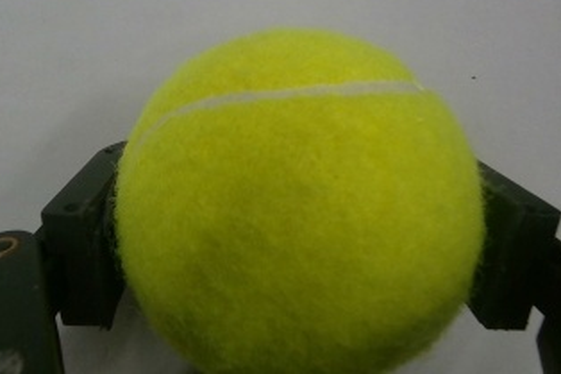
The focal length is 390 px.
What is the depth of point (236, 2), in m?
0.13
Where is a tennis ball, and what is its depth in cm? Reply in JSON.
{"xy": [301, 217], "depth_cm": 5.2}
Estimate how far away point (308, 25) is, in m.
0.13
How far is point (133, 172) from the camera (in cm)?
6.2
